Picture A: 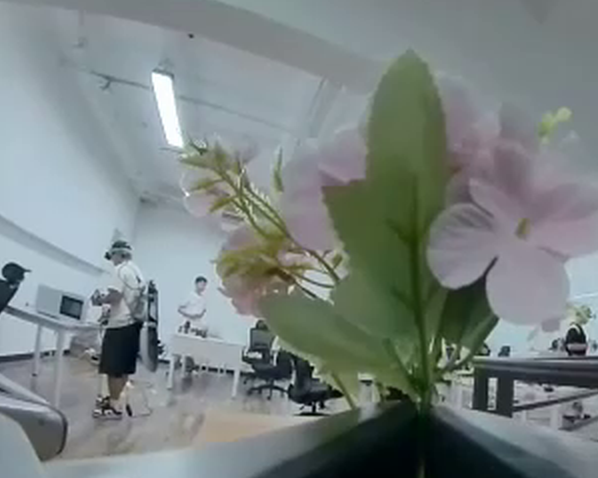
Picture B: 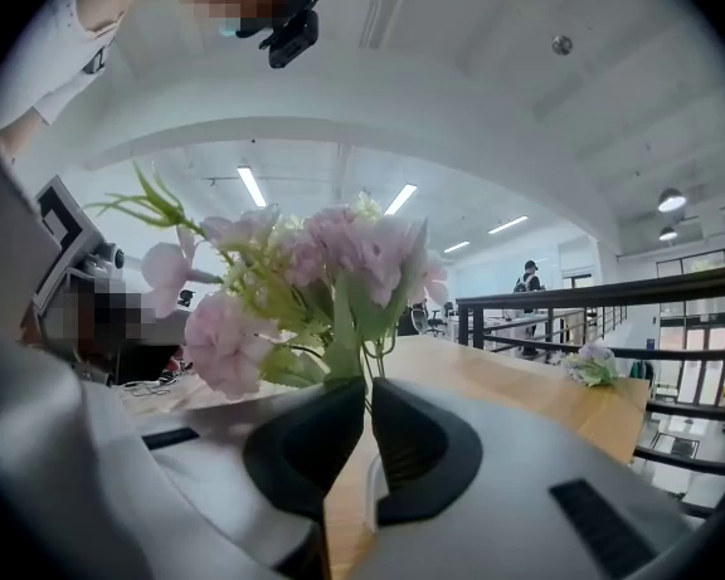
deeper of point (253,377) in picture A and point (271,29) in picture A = point (253,377) in picture A
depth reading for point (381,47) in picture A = 1.10 m
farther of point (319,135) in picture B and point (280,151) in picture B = point (280,151) in picture B
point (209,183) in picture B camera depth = 2.71 m
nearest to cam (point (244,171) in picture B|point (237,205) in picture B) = point (244,171) in picture B
